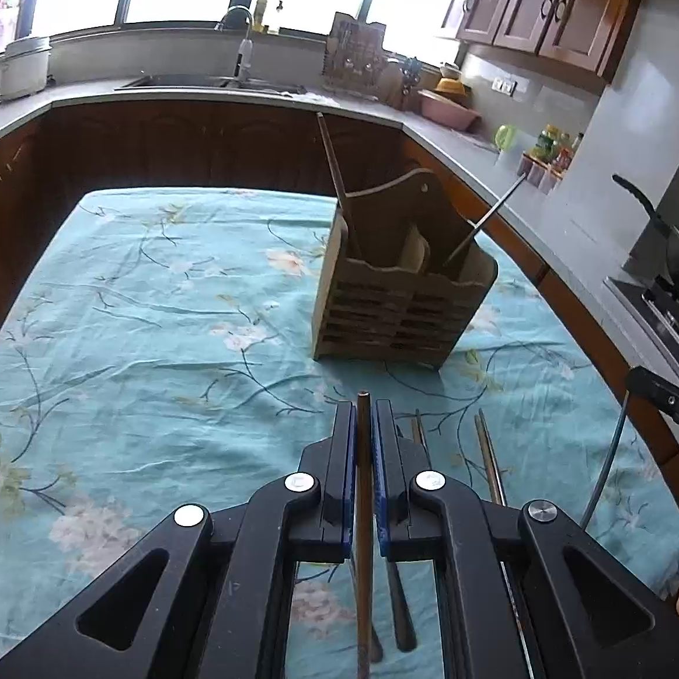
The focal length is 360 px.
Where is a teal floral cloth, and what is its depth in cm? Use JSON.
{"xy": [151, 374], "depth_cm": 27.7}
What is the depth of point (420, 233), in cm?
31.0
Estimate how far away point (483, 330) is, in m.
0.46
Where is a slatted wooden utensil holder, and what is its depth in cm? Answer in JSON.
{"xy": [381, 306], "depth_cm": 31.5}
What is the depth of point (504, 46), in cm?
101.9
